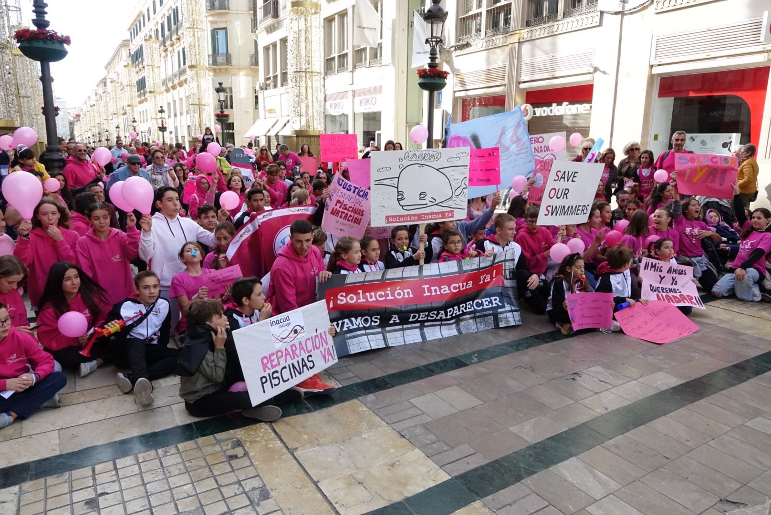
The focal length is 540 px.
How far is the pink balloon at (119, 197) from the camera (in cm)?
553.1
